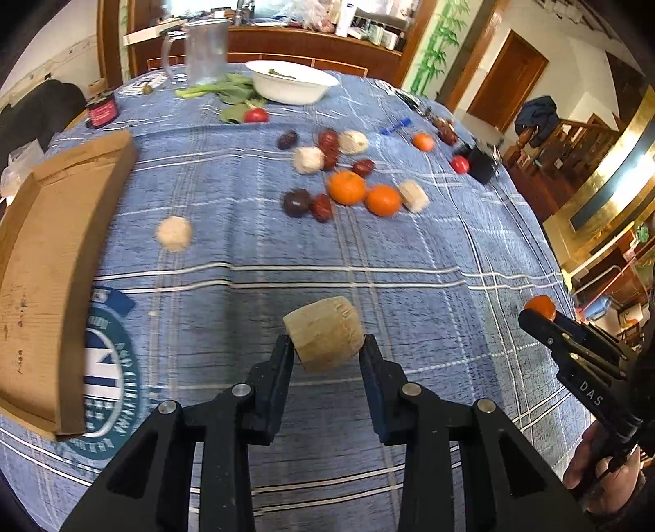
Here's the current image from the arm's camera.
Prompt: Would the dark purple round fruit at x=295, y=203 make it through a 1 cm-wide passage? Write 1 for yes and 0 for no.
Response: 0

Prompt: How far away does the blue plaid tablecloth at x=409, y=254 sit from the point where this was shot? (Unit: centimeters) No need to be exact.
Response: 22

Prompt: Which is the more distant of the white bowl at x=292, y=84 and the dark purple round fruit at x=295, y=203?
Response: white bowl

